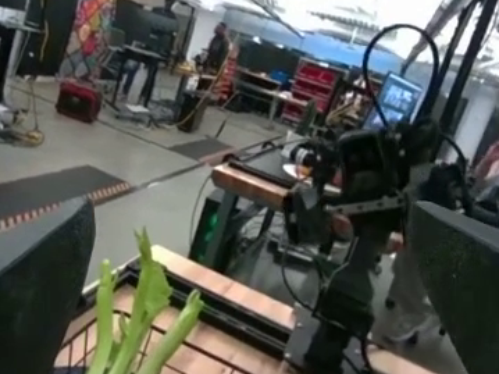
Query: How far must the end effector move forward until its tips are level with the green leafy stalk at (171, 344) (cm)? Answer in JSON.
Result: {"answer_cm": 29.4}
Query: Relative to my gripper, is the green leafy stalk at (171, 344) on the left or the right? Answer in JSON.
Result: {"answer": "left"}
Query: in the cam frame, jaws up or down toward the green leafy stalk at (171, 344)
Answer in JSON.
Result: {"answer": "down"}
